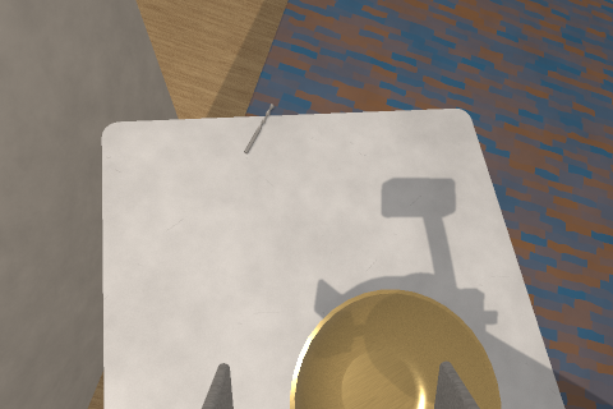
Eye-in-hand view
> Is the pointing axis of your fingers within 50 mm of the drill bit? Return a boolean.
false
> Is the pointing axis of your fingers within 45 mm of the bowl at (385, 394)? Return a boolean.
false
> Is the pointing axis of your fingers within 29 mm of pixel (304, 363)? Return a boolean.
false
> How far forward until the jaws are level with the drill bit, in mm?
That'd be 216 mm.
